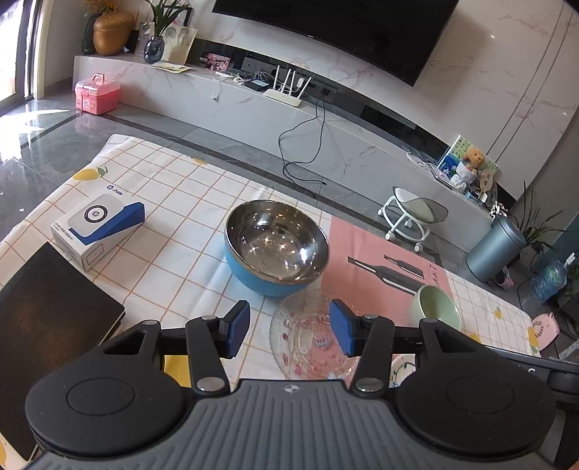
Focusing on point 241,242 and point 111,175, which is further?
point 111,175

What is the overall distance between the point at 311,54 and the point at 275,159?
66.2 cm

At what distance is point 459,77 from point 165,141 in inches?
66.00

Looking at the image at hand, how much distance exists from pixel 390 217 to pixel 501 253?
77.7 cm

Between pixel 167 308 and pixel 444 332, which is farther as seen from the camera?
pixel 167 308

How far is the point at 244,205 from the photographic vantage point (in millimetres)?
324

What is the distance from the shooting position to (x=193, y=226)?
1.199 feet

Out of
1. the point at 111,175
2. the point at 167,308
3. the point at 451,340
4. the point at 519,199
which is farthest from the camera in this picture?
the point at 519,199

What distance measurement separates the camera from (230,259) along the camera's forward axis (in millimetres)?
285

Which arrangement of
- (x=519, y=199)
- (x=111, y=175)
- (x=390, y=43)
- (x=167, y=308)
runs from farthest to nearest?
(x=519, y=199) → (x=390, y=43) → (x=111, y=175) → (x=167, y=308)

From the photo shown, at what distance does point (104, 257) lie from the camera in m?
0.276

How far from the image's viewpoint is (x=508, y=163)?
1329 millimetres

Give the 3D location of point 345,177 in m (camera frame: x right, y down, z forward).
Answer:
(0.306, -0.357, 1.445)

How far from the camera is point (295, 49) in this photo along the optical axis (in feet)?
4.091

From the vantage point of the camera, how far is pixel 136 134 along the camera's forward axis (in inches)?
46.03

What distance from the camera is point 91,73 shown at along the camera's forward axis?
1.189 m

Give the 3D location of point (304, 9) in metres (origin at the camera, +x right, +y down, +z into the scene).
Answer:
(0.073, -1.202, 1.012)

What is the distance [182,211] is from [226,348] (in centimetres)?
32.3

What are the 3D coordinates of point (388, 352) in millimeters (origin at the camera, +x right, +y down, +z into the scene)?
(31, 34, 75)

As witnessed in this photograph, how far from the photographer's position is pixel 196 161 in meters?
0.480

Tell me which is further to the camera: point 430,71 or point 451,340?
point 430,71

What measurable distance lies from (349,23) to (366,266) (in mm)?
1308

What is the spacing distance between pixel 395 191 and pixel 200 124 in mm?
1135
